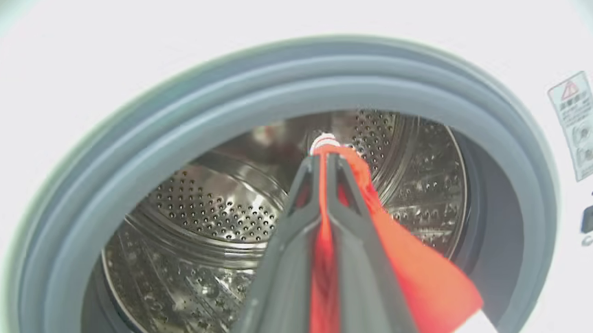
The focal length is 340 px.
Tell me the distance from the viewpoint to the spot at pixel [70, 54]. ~5.5 in
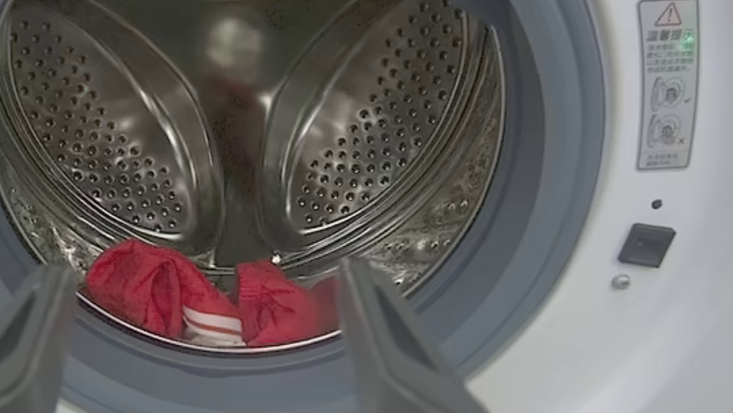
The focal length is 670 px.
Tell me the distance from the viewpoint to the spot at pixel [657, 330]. ~15.8 in
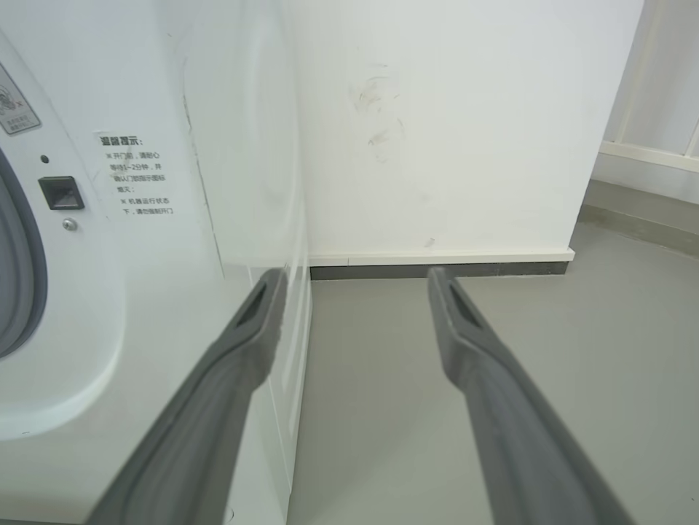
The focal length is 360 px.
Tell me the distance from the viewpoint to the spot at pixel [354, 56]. ~27.9 in
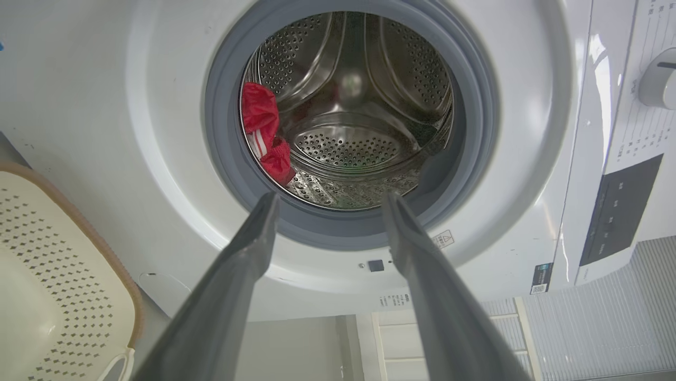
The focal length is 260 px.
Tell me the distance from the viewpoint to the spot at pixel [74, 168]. ~14.1 in
